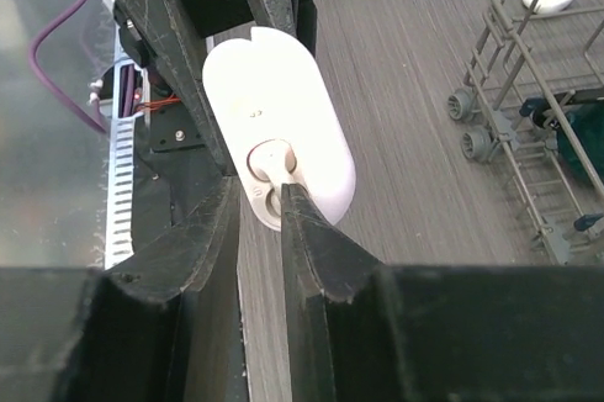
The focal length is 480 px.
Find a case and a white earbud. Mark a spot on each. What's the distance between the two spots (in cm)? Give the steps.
Case: at (302, 105), depth ≈ 14.4 cm
White earbud: at (271, 162), depth ≈ 15.3 cm
Offset in the image plane ≈ 2.0 cm
Depth offset = 15.3 − 14.4 = 0.9 cm
Straight-line distance = √(offset in the image plane² + depth offset²) = √(2.0² + 0.9²) = 2.2 cm
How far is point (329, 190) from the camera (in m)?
0.14
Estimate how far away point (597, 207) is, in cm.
44.6
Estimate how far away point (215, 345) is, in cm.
9.2
